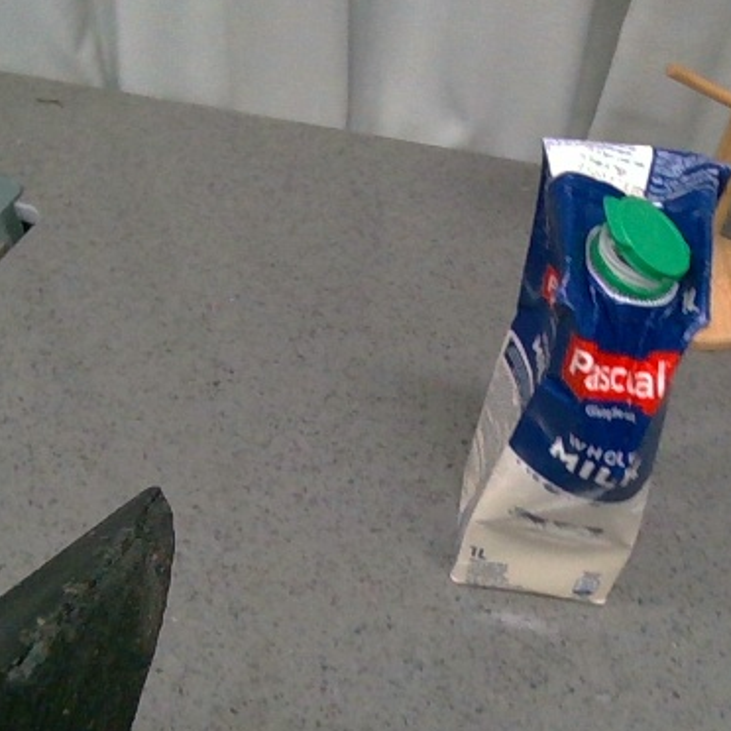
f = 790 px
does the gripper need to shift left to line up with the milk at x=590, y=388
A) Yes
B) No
B
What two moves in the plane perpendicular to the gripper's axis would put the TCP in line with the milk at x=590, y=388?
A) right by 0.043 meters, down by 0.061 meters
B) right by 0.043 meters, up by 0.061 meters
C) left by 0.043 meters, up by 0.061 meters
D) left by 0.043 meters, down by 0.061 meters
A
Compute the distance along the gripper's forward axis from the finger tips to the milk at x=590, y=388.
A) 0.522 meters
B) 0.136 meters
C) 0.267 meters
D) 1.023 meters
B
